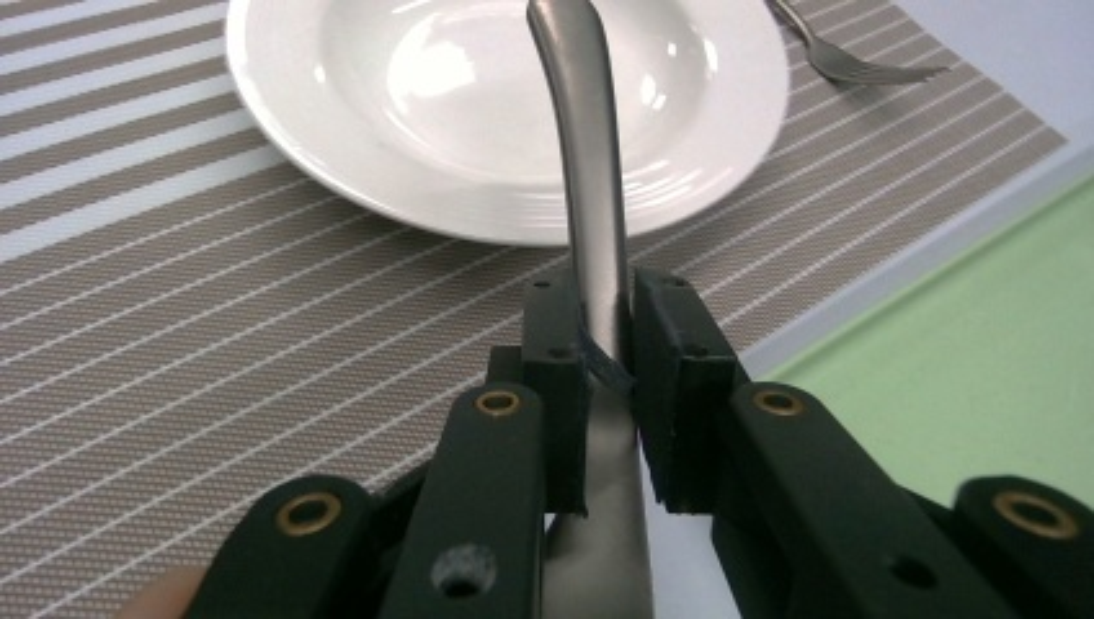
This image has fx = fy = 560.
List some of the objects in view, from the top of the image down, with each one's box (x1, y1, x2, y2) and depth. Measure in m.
1. white plate: [227, 0, 790, 245]; 0.224 m
2. silver fork: [769, 0, 947, 85]; 0.279 m
3. striped placemat: [0, 0, 1063, 616]; 0.182 m

